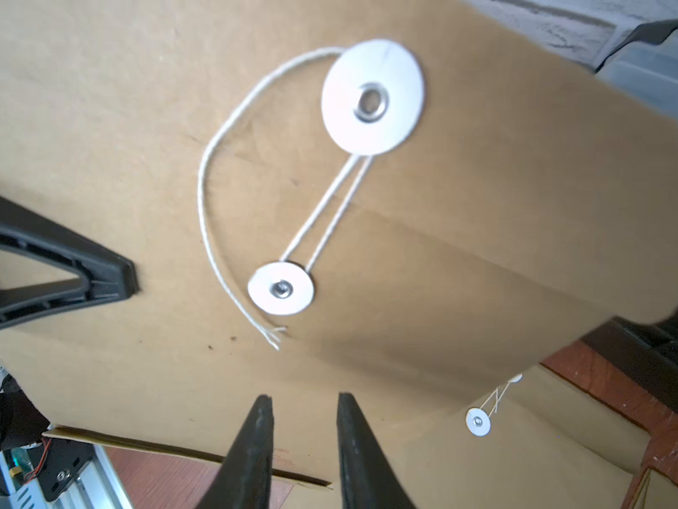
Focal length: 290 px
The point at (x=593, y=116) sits 67mm from the camera.
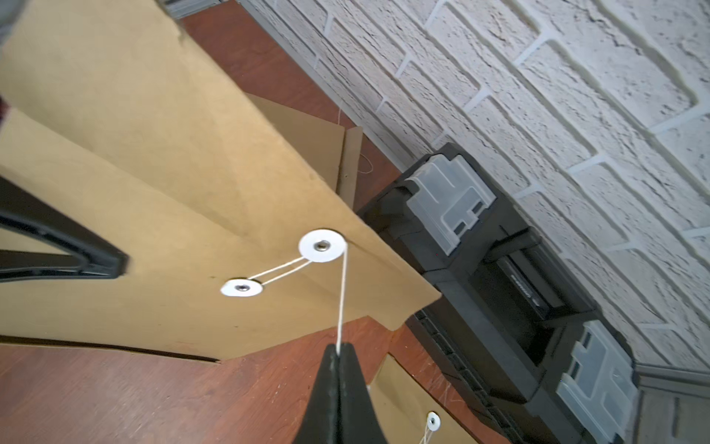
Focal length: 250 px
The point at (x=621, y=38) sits 255mm from the camera.
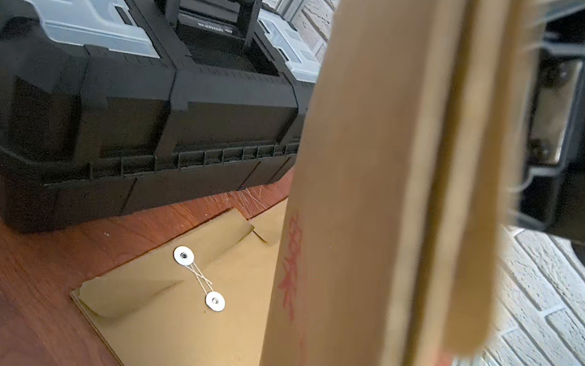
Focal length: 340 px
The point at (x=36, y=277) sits 307mm from the camera.
